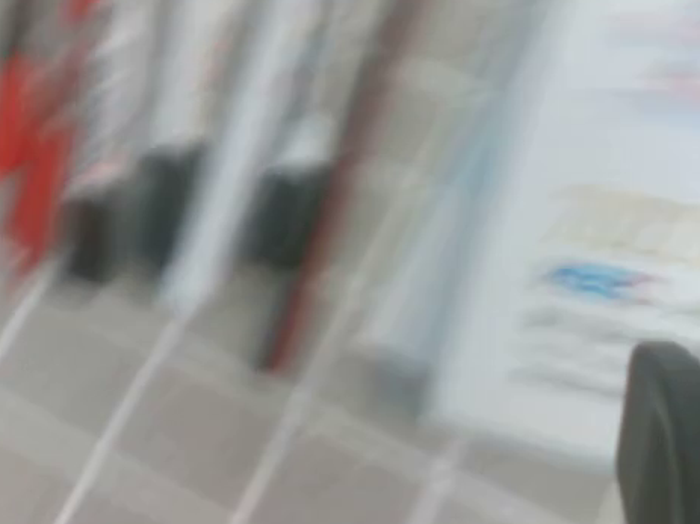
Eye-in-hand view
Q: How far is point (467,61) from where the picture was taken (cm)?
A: ~32.3 centimeters.
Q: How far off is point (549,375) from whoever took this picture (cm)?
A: ~26.5 centimeters.
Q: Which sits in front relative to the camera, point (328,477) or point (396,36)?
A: Point (328,477).
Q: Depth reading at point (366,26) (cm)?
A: ~33.4 centimeters.
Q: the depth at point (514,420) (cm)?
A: ~26.2 centimeters.
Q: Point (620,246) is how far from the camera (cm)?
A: ~27.6 centimeters.
